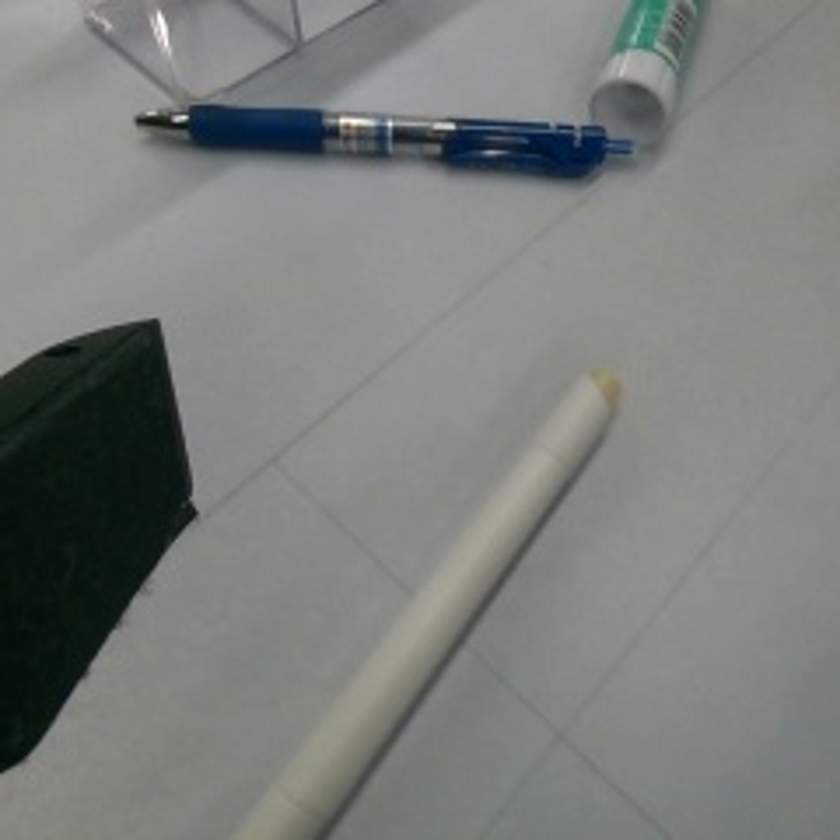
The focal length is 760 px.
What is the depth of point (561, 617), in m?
0.175
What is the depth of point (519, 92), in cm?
25.2
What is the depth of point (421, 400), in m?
0.197
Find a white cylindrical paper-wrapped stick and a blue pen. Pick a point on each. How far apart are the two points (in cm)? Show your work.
White cylindrical paper-wrapped stick: pixel (509, 516), depth ~ 17.6 cm
Blue pen: pixel (554, 148), depth ~ 23.0 cm
Offset in the image plane ~ 10.5 cm
Depth offset = 23.0 - 17.6 = 5.4 cm
Distance = sqrt(offset in the image plane**2 + depth offset**2) = sqrt(10.5**2 + 5.4**2) = 11.8 cm
